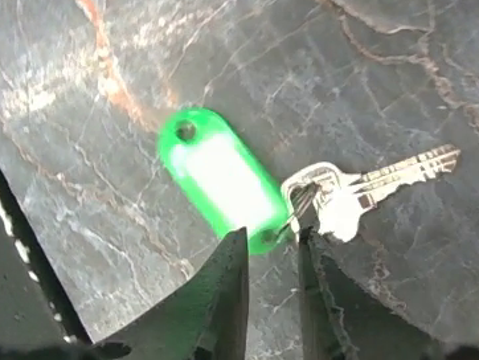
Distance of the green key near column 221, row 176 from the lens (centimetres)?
around 16.3 cm
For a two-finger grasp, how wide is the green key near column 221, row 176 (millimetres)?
around 22 mm
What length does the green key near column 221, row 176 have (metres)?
around 0.048 m
